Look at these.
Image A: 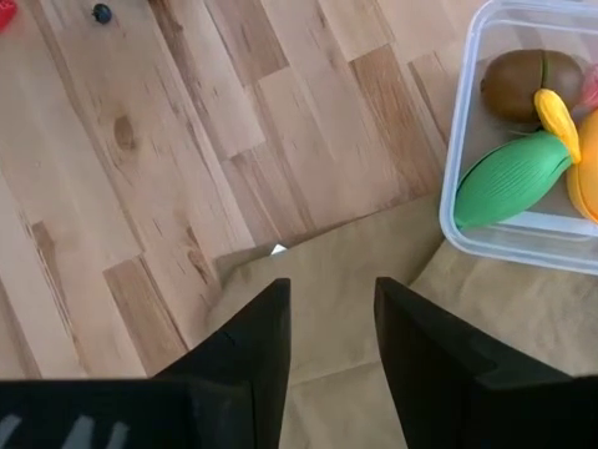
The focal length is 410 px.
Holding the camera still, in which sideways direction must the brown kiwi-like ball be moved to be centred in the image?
Left

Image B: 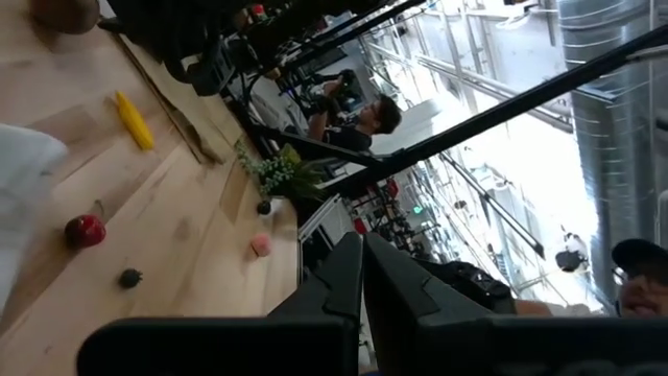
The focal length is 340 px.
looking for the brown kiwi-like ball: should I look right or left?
Left

